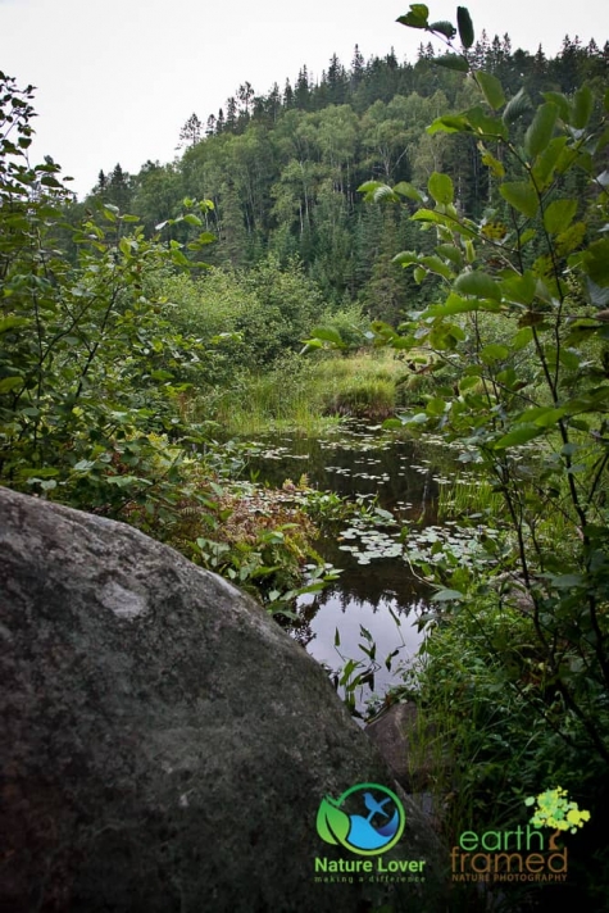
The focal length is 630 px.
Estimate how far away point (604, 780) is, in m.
1.007
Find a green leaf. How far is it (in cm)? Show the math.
Location: (541, 130)
Opposite edges: (531, 157), (550, 101)
Span in the image = √((550 − 531)² + (157 − 101)²) = 59 px
Real span ≈ 7.0 cm
Depth = focal length × real span ÷ span in the image = 630 × 7.0 ÷ 59 = 74.7 cm
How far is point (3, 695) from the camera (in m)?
0.755
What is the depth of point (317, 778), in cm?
87.8
